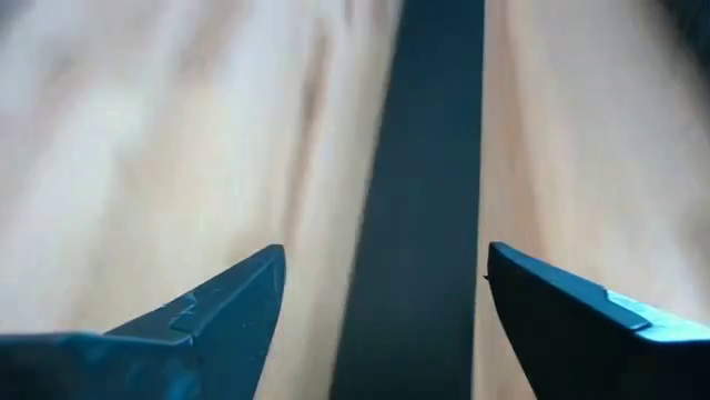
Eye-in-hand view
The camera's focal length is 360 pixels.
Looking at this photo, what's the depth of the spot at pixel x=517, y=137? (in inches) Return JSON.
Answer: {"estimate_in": 7.0}
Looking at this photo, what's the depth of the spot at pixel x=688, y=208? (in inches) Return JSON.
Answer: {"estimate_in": 6.1}
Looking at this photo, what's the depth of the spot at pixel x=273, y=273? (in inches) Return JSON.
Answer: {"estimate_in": 3.6}
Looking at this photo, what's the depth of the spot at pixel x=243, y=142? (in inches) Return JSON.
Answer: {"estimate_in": 7.4}
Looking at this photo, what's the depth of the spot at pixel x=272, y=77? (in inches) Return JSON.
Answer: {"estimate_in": 8.2}
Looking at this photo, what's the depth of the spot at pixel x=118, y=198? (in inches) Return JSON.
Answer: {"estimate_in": 7.1}
